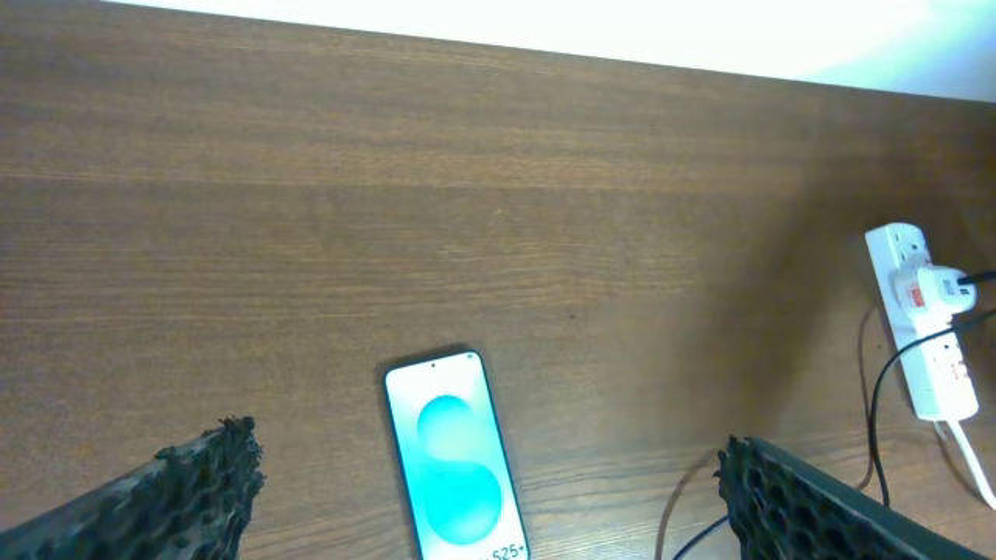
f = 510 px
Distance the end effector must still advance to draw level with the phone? Estimated 0.202m.
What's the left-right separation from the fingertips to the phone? Approximately 0.033m left.
